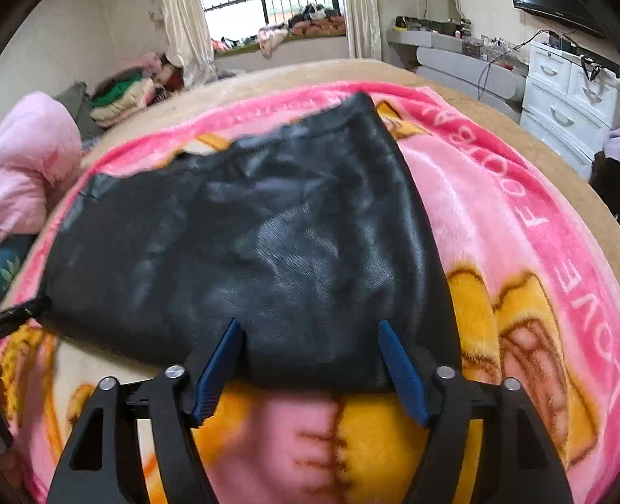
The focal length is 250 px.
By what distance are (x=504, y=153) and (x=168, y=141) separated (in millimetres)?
694

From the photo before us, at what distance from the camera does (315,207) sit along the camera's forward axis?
0.167 metres

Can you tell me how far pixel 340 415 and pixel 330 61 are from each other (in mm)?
1587

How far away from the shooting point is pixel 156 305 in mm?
141

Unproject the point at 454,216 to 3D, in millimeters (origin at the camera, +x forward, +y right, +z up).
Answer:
(188, 124, 31)

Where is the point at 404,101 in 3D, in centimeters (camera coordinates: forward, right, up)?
(37.0, 17.1, 27.4)

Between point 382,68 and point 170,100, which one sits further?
point 170,100

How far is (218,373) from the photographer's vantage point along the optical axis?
0.080 m

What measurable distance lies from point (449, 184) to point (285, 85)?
2.546ft

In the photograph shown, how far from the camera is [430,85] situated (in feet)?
1.932

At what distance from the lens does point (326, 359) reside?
0.111 metres

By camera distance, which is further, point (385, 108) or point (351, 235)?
point (385, 108)

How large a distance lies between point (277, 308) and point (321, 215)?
6.7cm

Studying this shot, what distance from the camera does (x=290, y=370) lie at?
0.369 ft

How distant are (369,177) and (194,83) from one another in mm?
2627

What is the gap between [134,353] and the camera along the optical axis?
131 millimetres

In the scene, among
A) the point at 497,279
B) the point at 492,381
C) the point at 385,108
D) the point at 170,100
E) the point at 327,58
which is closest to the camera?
the point at 492,381

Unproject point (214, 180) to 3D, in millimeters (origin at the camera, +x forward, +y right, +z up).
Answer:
(222, -92, 69)

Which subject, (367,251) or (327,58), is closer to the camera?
(367,251)

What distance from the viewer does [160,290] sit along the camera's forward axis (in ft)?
0.489

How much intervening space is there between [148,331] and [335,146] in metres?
0.199

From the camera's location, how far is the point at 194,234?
18.0cm

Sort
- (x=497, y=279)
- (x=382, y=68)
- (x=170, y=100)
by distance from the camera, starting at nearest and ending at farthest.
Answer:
(x=497, y=279), (x=382, y=68), (x=170, y=100)
